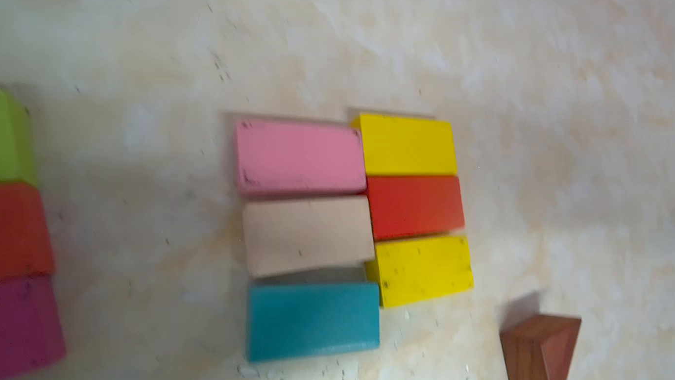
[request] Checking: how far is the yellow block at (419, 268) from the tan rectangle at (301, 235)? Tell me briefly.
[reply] Looks like 65 millimeters.
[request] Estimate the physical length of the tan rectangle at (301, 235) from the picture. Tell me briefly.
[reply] Around 59 millimeters, longest side.
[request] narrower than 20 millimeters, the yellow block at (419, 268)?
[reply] no
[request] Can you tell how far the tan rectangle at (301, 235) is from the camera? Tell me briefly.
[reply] Estimated at 148 millimeters.
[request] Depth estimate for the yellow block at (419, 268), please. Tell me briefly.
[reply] Somewhere near 174 millimeters.
